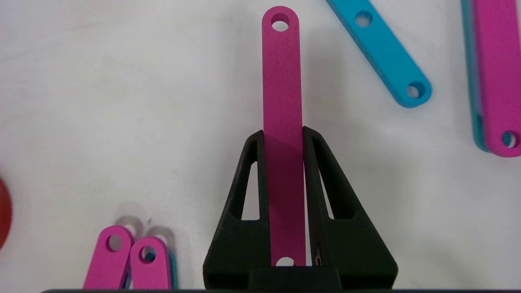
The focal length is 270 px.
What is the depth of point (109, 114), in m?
0.167
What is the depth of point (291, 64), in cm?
12.5
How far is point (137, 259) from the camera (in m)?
0.142
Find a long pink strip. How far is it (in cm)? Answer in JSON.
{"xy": [107, 271], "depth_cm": 14.3}
